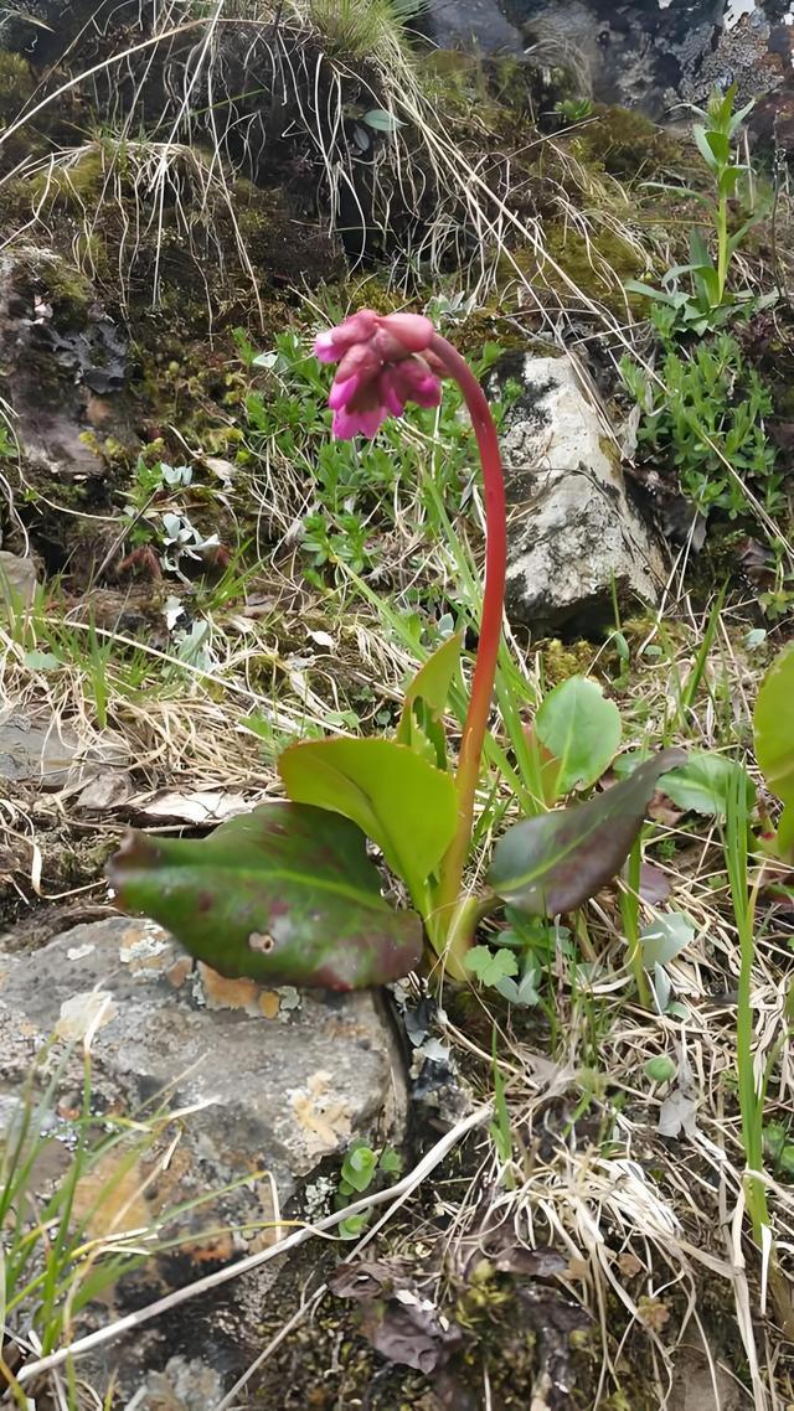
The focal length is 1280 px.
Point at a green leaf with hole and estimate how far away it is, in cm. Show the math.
Position in the image: (273, 899)
Endpoints: (112, 859), (419, 936)
Span in pixels = sqrt((419 - 112)^2 + (936 - 859)^2) = 317 px
Real span: about 11.3 cm
Distance from the camera = focal length * real span / span in pixels = 1280 * 11.3 / 317 = 45.6 cm
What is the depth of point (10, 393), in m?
0.81
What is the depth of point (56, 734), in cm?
63.0
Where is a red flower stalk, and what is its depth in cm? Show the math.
Position in the image: (362, 407)
Endpoints: (392, 314), (450, 923)
Span in pixels = sqrt((450 - 392)^2 + (923 - 314)^2) = 612 px
Real span: about 21.2 cm
Distance from the camera = focal length * real span / span in pixels = 1280 * 21.2 / 612 = 44.3 cm
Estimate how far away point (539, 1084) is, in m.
0.48
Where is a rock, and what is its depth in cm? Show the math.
Position in the image: (570, 510)
Endpoints: (541, 360), (589, 628)
Span in pixels = sqrt((589 - 541)^2 + (628 - 360)^2) = 272 px
Real span: about 16.5 cm
Distance from the camera = focal length * real span / span in pixels = 1280 * 16.5 / 272 = 77.6 cm
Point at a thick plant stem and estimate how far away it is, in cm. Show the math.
Position in the image: (485, 646)
Endpoints: (455, 964), (459, 355)
Span in pixels = sqrt((459 - 455)^2 + (964 - 355)^2) = 609 px
Real span: about 22.9 cm
Distance from the camera = focal length * real span / span in pixels = 1280 * 22.9 / 609 = 48.1 cm
